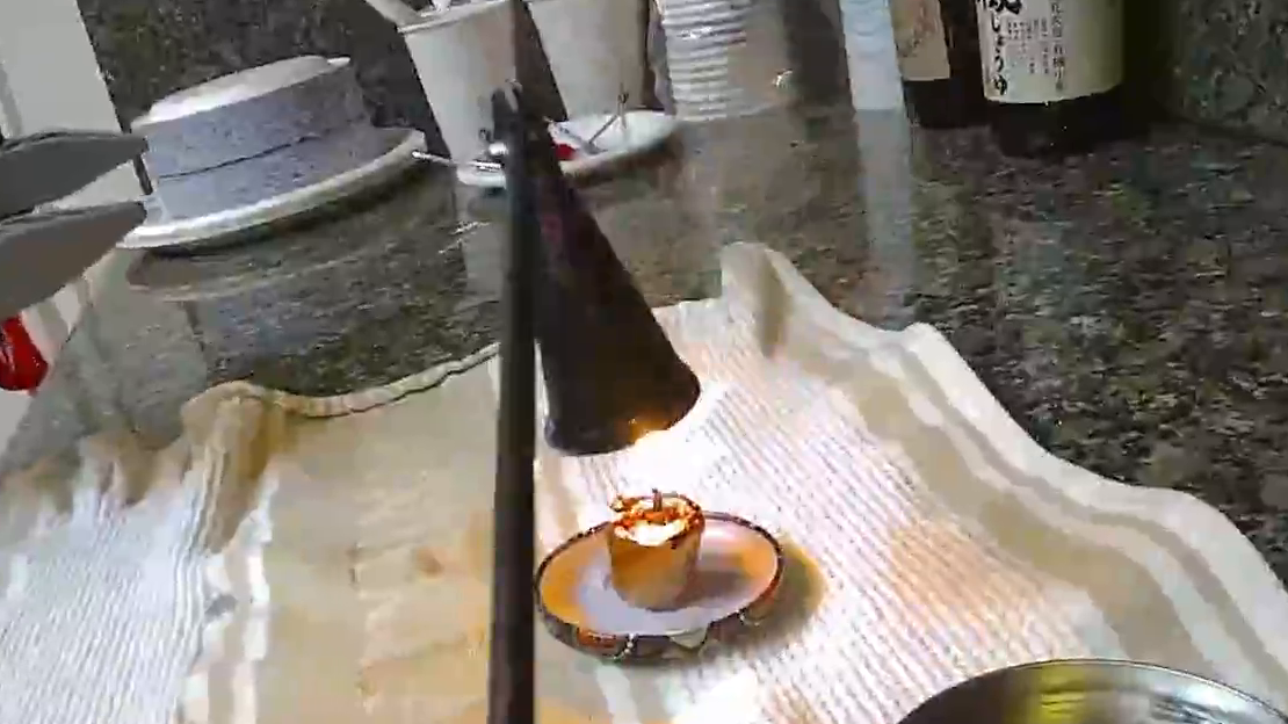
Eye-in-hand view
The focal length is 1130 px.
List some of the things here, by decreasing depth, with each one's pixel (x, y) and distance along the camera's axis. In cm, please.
small white plate: [605, 143]; 74.5 cm
small white plate: [738, 579]; 26.8 cm
small lit candle: [653, 538]; 26.3 cm

